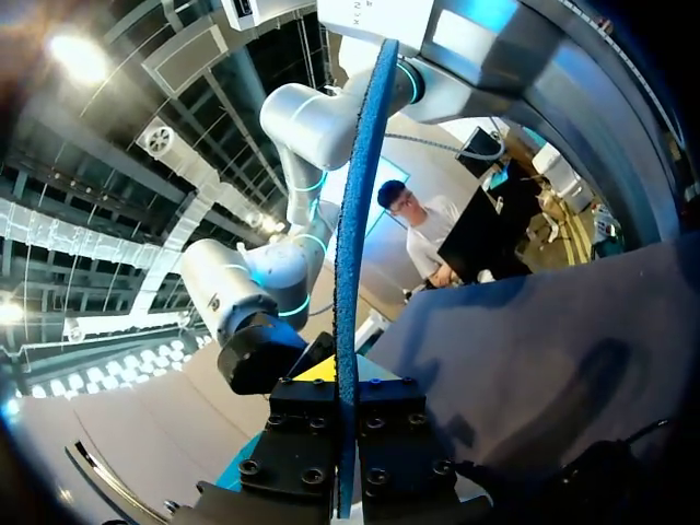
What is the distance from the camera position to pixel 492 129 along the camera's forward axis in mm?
1875

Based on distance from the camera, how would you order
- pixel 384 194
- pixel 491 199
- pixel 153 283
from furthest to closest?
1. pixel 153 283
2. pixel 491 199
3. pixel 384 194

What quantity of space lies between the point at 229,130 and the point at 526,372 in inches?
225.88

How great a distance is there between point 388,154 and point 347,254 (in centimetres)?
248.0

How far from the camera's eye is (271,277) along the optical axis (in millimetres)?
363

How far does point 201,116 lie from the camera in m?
3.217

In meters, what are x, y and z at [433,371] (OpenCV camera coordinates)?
(0.166, 0.202, 0.398)

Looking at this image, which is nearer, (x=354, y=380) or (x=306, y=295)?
(x=354, y=380)

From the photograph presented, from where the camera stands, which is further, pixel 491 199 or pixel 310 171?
pixel 491 199

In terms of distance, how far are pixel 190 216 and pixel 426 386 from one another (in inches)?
197.90

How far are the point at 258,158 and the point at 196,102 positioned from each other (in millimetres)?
2483

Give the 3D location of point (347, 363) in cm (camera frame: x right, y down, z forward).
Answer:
(0.0, 3.2, 7.4)

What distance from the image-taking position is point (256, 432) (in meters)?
1.858

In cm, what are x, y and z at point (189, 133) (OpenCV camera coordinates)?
(-321.3, -271.2, 327.5)

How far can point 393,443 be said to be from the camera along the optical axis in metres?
0.056

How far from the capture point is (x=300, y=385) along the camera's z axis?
0.079 meters

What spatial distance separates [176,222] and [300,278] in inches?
189.22

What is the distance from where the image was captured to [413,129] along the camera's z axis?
2256mm

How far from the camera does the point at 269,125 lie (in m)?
0.334

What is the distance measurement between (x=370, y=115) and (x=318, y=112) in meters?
0.316

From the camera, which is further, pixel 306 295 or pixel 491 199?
pixel 491 199

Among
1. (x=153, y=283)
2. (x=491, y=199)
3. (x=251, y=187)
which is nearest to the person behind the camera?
(x=491, y=199)

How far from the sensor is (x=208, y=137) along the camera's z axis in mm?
3696
